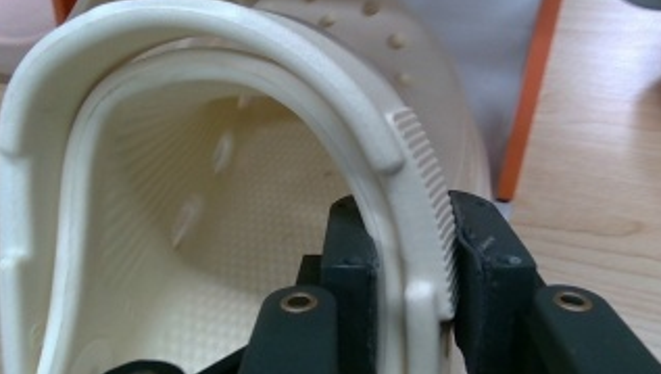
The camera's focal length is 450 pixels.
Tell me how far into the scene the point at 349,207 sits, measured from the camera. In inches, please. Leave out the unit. 4.0
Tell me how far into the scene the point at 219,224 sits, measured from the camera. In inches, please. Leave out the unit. 7.7
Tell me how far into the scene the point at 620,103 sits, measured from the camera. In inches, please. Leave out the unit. 8.1
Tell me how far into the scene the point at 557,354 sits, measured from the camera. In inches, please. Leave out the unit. 2.3
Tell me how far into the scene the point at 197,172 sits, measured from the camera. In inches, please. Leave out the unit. 7.2
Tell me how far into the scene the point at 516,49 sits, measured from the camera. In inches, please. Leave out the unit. 8.9
